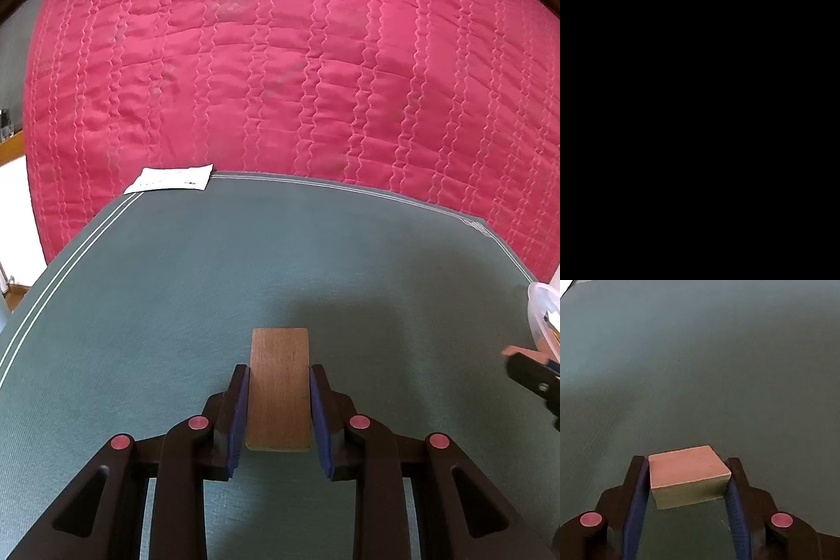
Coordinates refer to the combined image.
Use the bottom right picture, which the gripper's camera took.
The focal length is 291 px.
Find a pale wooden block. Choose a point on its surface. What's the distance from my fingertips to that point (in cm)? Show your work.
Where the fingertips would meet: pixel (686, 469), depth ≈ 12.9 cm
Pale wooden block: pixel (688, 479), depth ≈ 10.4 cm
Forward = object depth - fingertip depth = 10.4 - 12.9 = -2.5 cm
Right of the fingertips ≈ 0.0 cm
Down from the fingertips ≈ -0.3 cm
Straight-line distance = √(forward² + right² + down²) = √((-2.5)² + 0.0² + (-0.3)²) = 2.5 cm
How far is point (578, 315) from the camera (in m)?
0.389
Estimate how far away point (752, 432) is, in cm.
18.9
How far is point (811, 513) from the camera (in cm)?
13.9
